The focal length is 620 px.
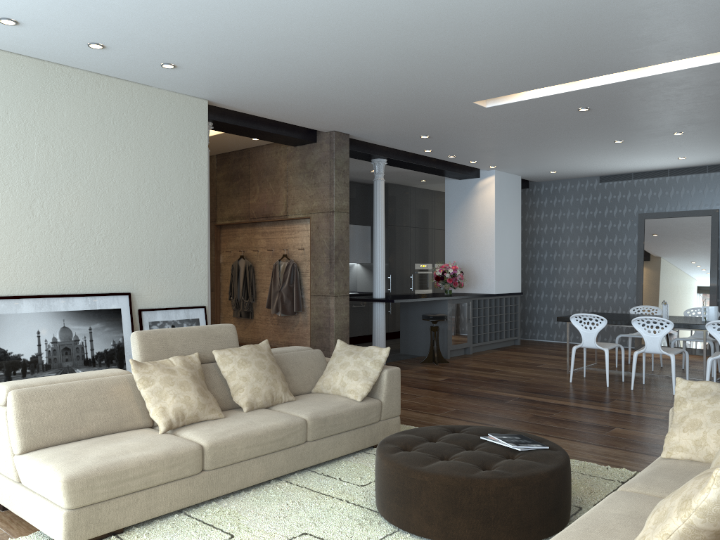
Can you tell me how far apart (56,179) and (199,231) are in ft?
4.56

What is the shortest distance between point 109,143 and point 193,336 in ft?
7.03

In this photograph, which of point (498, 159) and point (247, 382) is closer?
point (247, 382)

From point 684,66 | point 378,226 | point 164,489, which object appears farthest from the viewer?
point 378,226

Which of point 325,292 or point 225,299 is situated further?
point 225,299

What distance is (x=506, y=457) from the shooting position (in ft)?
10.9

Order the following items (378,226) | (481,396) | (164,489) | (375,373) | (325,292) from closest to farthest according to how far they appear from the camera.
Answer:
(164,489), (375,373), (481,396), (325,292), (378,226)

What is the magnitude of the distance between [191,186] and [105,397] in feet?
9.14

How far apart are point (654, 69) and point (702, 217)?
553cm

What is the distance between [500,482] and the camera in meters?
2.93

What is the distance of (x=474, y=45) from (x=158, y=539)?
151 inches

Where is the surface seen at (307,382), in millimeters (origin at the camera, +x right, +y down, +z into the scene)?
(-402, 860, 4782)

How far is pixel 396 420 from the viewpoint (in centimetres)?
477

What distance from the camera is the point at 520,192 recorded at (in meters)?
11.0

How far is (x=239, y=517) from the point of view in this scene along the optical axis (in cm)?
332

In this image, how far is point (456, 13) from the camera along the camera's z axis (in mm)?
4029

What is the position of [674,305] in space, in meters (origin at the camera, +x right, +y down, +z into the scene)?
(5.08, 0.57, 10.07)

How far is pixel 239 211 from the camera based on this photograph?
28.3 feet

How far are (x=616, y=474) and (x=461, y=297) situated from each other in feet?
18.5

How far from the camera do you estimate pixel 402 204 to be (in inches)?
479

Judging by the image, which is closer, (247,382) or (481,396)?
(247,382)

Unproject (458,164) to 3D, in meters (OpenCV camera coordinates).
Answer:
(1.58, -1.69, 10.02)

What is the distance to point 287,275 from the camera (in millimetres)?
7969
